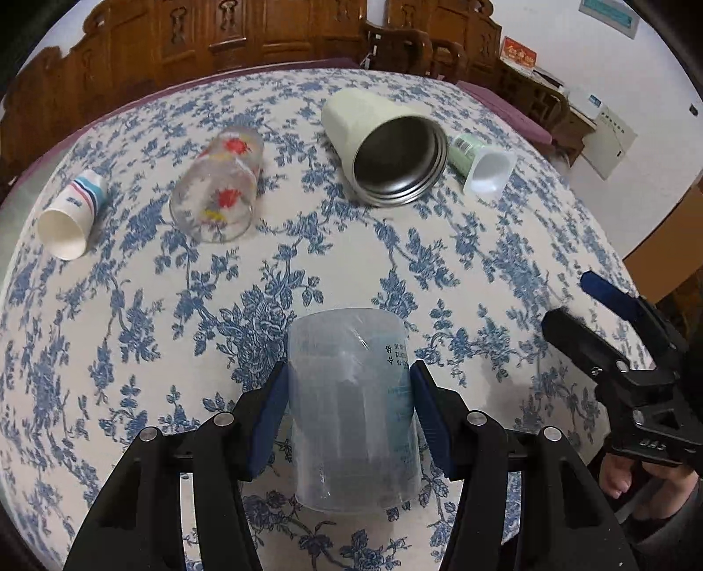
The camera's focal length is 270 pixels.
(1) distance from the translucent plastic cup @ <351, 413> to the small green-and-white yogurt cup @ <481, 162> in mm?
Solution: roughly 276 millimeters
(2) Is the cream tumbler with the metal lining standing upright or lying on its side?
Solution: Lying on its side
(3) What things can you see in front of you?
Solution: Several cups and tumblers on a patterned tablecloth, black gripper fingers, a hand holding another gripper, and carved wooden furniture behind the table.
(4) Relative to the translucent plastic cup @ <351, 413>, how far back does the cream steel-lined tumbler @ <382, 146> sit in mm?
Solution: roughly 129 millimeters
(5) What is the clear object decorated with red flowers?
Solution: A transparent cup
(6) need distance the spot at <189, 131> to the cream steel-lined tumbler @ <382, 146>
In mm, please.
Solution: roughly 278 millimeters
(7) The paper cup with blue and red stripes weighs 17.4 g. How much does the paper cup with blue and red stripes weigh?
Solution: 17.4 g
